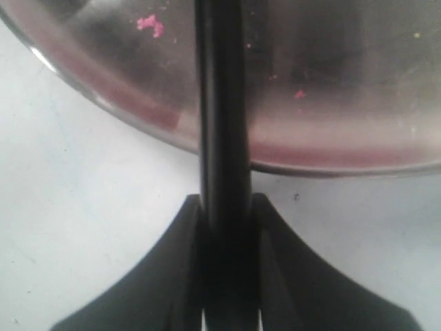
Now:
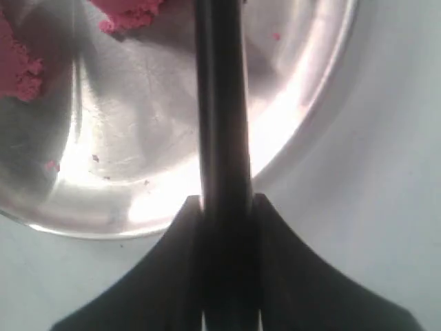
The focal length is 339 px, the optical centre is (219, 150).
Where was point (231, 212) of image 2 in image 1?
moved
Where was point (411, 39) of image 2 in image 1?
out of view
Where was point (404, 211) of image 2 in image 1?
out of view
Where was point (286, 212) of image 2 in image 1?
out of view
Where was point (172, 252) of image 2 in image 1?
on the gripper
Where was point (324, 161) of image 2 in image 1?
out of view
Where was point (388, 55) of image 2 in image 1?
out of view
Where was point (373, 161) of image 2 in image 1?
out of view
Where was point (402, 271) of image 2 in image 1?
out of view
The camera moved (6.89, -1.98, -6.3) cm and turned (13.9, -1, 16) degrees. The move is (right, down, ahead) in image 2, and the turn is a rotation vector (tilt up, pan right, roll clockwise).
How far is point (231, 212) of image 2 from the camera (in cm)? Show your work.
In image 1: it moved, so can't triangulate
Depth ≈ 10.2 cm
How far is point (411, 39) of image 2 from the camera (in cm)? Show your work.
In image 1: out of view, so can't triangulate
Depth ≈ 13.9 cm
